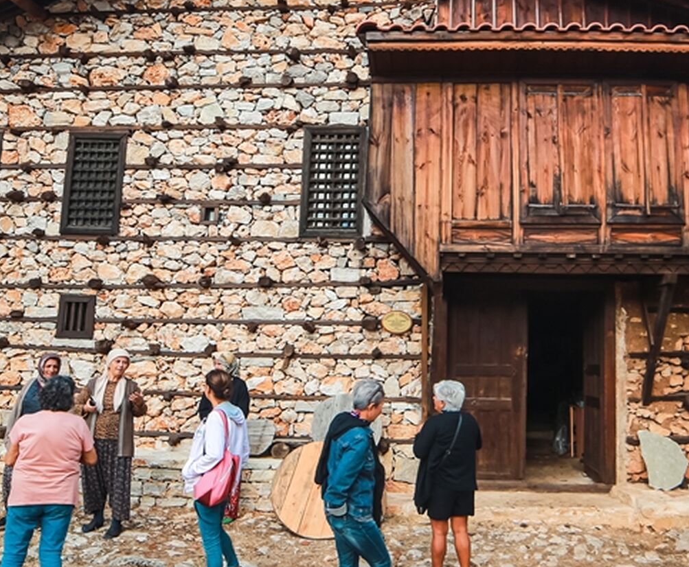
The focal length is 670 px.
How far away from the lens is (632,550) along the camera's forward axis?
7.00 meters

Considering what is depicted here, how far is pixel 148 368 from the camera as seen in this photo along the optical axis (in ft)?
32.2

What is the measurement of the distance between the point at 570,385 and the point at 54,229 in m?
9.61

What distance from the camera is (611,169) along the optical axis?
25.1ft

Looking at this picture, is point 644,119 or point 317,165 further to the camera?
point 317,165

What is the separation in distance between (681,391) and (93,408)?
708cm

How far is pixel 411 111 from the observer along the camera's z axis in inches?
319

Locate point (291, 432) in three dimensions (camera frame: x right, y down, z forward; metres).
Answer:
(-0.69, 2.03, 9.27)

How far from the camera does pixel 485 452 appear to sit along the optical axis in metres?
8.97

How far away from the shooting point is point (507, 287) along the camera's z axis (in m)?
9.08

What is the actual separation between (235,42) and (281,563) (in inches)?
285

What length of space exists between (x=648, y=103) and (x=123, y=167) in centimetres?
736

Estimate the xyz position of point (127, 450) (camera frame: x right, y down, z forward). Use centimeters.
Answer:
(-235, 183, 768)

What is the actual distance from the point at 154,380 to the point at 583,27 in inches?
289

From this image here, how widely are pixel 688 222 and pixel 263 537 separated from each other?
6.12 m

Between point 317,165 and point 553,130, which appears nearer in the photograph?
point 553,130

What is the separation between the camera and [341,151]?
9680 mm

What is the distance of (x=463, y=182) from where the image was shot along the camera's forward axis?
25.8 feet

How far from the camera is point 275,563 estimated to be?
6921 millimetres

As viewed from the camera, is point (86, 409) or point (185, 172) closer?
point (86, 409)

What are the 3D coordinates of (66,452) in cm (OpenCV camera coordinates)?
(-202, 123, 519)
